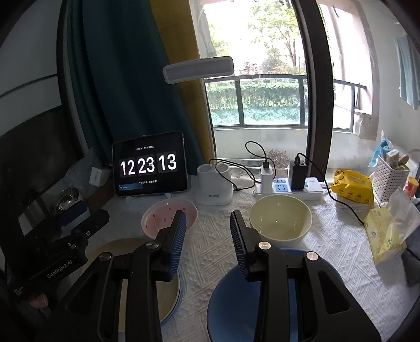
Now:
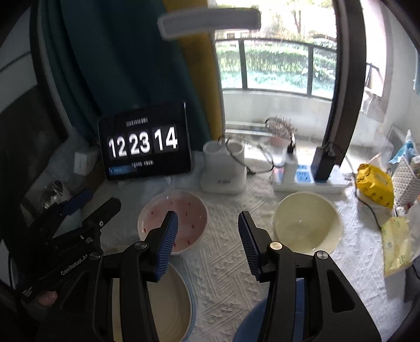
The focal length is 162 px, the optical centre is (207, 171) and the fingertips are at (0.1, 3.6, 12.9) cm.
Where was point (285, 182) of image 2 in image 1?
[264, 193]
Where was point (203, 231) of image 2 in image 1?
[194, 231]
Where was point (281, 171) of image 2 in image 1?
[261, 185]
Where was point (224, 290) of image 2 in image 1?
[210, 277]
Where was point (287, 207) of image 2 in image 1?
[263, 208]
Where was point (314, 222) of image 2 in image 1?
[291, 221]
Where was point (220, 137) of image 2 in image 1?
[211, 160]
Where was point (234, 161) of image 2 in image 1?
[222, 178]
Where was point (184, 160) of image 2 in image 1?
[181, 180]
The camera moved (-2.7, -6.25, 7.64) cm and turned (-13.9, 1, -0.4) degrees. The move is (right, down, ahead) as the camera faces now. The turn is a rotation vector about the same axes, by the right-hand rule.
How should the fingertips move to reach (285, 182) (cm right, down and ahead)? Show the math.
In image 1: (264, 193)
Lens distortion: small
With the camera's turn undone = (264, 193) rotated by (13.9, -1, 0.4) degrees = (261, 154)
Parallax in y = 154 - 182 = -28 px
Pixels from centre = 154 - 171 = -17 px
Depth = (focal length * move down - pixels from centre * move ahead) / parallax = (162 * (-6.25) - (-17) * 7.64) / (-28) = (-1012.5 - (-129.88)) / (-28) = -882.62 / (-28) = 31.5 cm
Right of the camera ≈ 16.5 cm
Down from the camera ≈ 2.3 cm
Offset = (right, down, depth) - fingertips = (16.5, 2.3, 31.5) - (0.1, 3.6, 12.9) = (16.4, -1.3, 18.6) cm
Between the fingers? no
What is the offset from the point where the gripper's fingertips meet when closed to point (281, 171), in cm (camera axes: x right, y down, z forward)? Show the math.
In image 1: (261, 185)
Lens distortion: small
With the camera's turn undone = (261, 185) rotated by (13.9, -1, 0.4) degrees = (258, 146)
Parallax in y = 146 - 171 = -25 px
Pixels from centre = 146 - 171 = -25 px
Depth = (focal length * move down - pixels from centre * move ahead) / parallax = (162 * (-6.25) - (-25) * 7.64) / (-25) = (-1012.5 - (-191)) / (-25) = -821.5 / (-25) = 32.9 cm
Right of the camera ≈ 16.0 cm
Down from the camera ≈ -0.1 cm
Offset = (right, down, depth) - fingertips = (16.0, -0.1, 32.9) - (0.1, 3.6, 12.9) = (15.9, -3.7, 20.0) cm
Between the fingers? no
